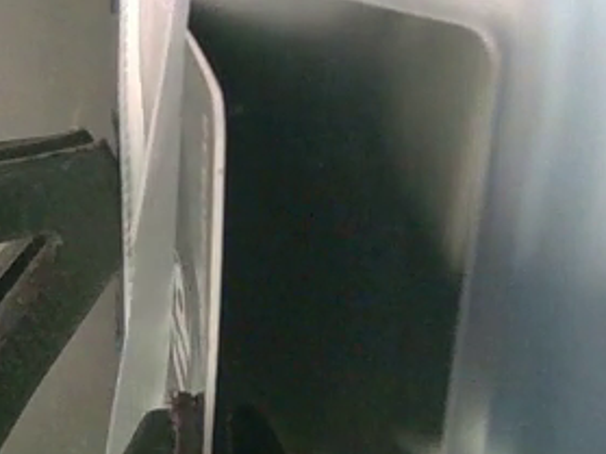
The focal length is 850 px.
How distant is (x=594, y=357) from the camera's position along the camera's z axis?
0.07 meters

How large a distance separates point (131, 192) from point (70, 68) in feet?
0.11

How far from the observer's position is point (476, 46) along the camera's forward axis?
75mm

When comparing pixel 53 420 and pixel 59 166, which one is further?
pixel 53 420

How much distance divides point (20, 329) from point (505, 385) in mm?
71

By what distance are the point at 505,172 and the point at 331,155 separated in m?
0.02

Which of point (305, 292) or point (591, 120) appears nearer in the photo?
point (591, 120)

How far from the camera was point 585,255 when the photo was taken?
0.07 meters

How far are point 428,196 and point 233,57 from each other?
1.31 inches

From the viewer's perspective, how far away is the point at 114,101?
0.447 ft

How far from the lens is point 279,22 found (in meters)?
0.10

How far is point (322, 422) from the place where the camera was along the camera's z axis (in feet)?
0.33

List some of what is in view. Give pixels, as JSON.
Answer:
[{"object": "thin credit card", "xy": [200, 220]}]

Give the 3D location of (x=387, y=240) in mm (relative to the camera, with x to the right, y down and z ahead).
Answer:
(8, 1, 87)

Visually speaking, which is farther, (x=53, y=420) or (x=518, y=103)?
(x=53, y=420)

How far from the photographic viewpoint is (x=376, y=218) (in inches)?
3.46

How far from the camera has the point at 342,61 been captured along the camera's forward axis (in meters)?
0.09

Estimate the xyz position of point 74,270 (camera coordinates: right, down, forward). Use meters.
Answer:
(-0.034, 0.007, 0.125)
